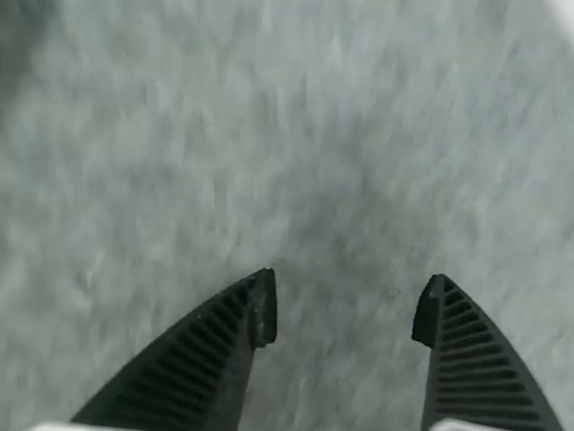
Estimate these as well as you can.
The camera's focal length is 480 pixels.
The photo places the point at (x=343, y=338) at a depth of 0.15 metres.
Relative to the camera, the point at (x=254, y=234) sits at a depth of 0.13 metres.
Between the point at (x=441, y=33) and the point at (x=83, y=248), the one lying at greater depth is the point at (x=441, y=33).
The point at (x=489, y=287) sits 0.17 metres from the camera.
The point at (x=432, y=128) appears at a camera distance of 0.16 metres.
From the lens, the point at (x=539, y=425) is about 0.08 metres away.
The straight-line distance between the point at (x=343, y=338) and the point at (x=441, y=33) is 0.11 metres.
